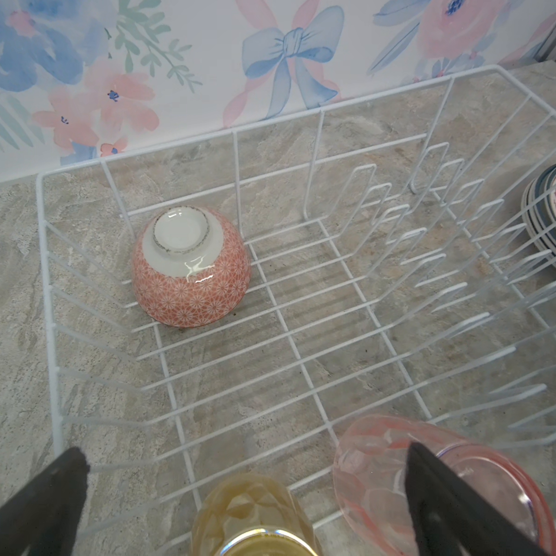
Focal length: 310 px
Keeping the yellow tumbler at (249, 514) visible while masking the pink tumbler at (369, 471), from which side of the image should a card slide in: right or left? right
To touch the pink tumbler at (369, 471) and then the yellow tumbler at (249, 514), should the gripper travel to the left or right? left
